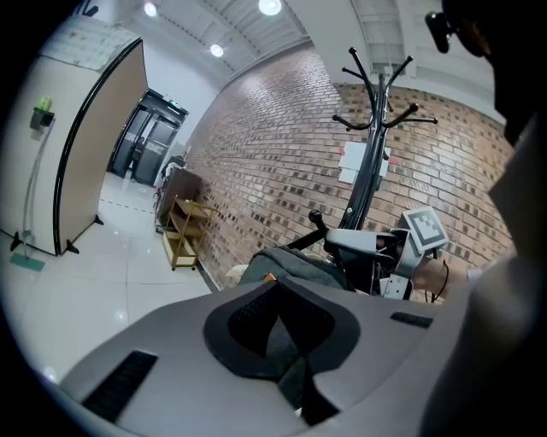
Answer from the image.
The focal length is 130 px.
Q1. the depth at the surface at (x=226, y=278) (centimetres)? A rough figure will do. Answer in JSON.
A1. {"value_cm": 105}

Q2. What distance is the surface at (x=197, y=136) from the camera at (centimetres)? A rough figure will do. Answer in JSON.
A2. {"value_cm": 295}

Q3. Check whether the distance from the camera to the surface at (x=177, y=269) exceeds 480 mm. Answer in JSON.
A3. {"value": true}

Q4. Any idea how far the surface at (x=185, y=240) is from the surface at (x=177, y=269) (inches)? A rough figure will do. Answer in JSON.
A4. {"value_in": 18}

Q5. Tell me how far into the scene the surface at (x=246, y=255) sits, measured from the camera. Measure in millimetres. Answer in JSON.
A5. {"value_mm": 983}

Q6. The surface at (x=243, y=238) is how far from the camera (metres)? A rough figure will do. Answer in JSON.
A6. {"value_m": 1.04}

